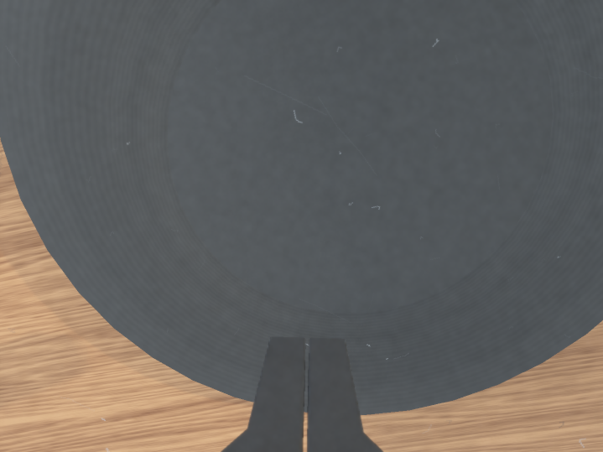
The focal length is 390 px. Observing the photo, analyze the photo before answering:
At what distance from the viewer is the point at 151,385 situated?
0.19 m

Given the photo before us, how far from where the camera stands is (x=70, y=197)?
13.4 cm

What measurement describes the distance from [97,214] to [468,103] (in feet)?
0.43

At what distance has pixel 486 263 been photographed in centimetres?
15.3

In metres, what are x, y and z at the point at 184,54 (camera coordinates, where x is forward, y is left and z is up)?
(0.122, 0.037, 0.053)

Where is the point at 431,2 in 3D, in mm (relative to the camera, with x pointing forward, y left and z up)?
(114, -38, 66)

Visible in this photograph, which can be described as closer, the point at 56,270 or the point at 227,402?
the point at 56,270

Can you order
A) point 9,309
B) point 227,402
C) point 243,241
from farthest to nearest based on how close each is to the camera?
point 227,402, point 9,309, point 243,241

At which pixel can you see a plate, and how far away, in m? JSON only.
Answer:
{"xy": [319, 179], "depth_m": 0.139}

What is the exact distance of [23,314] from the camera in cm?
17.3

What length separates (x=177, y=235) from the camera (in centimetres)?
14.7

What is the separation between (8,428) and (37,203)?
0.496ft

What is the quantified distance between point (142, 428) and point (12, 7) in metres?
0.19

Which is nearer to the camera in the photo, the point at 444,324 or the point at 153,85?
the point at 153,85

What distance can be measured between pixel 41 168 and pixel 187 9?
7.0cm

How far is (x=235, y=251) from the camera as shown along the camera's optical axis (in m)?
0.15

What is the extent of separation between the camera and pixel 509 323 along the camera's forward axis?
0.514 feet

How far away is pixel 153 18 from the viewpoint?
0.373 ft
